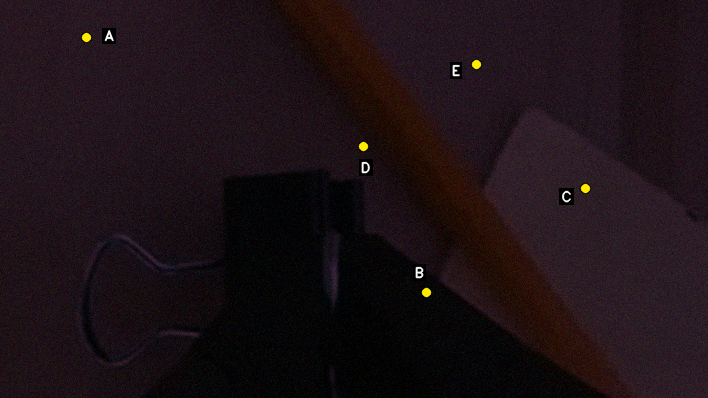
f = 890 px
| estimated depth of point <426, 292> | 0.089 m |
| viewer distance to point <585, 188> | 0.142 m |
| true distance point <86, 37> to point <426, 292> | 0.063 m |
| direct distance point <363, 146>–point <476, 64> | 0.023 m |
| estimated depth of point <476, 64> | 0.140 m |
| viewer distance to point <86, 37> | 0.121 m |
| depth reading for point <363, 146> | 0.132 m |
